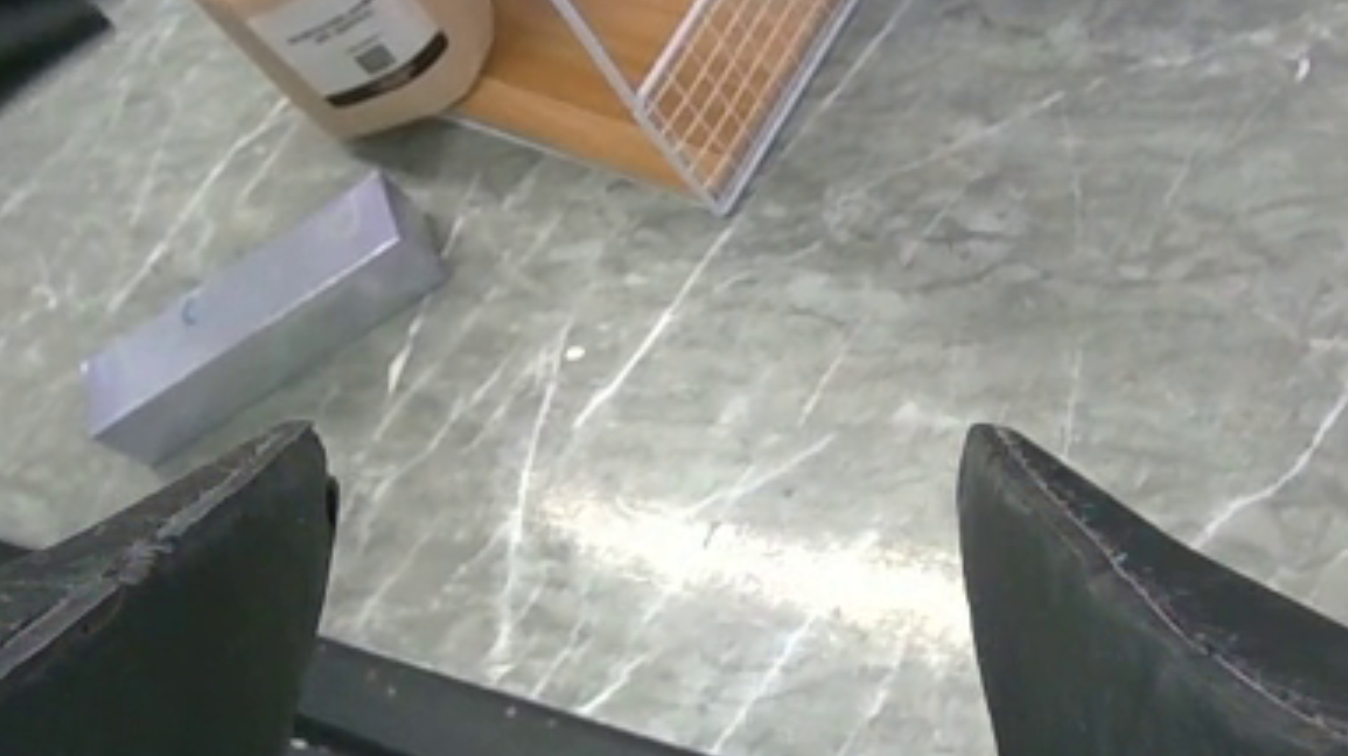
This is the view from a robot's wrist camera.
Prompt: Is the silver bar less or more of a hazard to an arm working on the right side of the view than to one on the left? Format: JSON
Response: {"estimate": "less"}

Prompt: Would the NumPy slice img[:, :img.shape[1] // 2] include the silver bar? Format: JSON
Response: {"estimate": "yes"}

